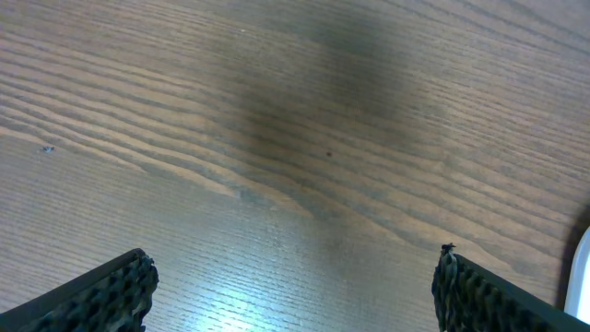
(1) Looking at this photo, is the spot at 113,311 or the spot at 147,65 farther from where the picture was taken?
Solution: The spot at 147,65 is further away.
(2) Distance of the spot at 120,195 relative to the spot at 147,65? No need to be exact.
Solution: My estimate is 0.11 meters.
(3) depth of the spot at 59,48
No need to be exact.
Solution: Estimated at 0.25 meters.
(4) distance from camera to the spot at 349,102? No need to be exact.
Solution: I'd say 0.25 meters.
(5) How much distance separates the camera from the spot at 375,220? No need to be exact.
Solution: The camera is 0.23 meters from the spot at 375,220.
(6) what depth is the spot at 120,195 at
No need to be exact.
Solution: Close to 0.23 meters.
